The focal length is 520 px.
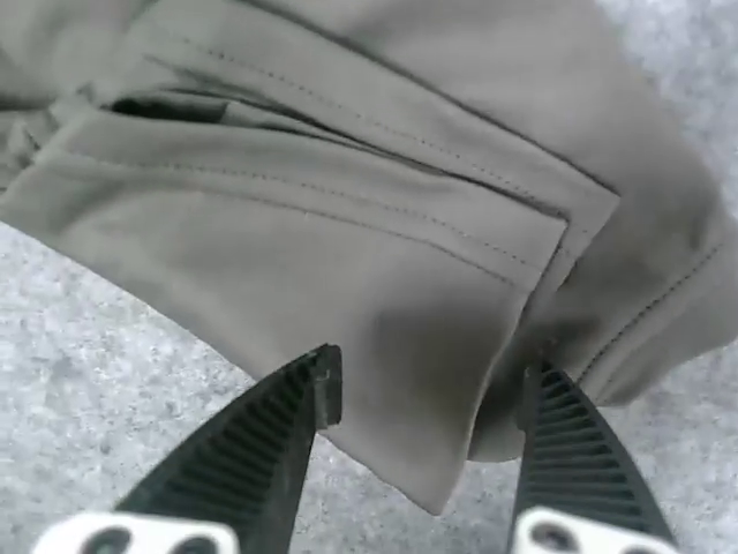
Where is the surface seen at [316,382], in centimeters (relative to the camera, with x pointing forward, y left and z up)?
(11.7, 1.4, -2.4)

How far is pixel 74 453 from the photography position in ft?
0.558

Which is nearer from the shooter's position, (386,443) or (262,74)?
(262,74)

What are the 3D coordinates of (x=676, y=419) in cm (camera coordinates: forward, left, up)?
(18.0, -10.2, -4.9)

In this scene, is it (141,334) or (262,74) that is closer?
(262,74)

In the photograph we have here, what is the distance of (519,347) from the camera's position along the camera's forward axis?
150 mm

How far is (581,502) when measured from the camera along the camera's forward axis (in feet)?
0.264

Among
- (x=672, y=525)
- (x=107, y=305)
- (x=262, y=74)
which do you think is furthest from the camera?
(x=672, y=525)

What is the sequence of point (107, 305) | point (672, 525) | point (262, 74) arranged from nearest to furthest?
point (262, 74), point (107, 305), point (672, 525)

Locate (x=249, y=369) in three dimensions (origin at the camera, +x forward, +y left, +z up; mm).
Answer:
(153, 38, -27)

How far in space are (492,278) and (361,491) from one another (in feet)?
0.306

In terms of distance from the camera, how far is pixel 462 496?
18.8cm

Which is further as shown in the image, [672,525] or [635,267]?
[672,525]

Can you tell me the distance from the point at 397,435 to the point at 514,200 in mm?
78

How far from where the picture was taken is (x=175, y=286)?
5.60 inches

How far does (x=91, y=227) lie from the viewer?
0.136m

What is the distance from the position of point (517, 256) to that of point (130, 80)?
0.356ft

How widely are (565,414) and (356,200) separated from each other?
0.239ft

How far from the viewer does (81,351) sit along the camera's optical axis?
0.513ft

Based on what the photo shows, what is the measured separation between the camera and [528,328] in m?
0.149

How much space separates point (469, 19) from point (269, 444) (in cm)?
10.9

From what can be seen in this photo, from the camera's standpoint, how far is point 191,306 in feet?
0.475

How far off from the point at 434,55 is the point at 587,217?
0.058 metres
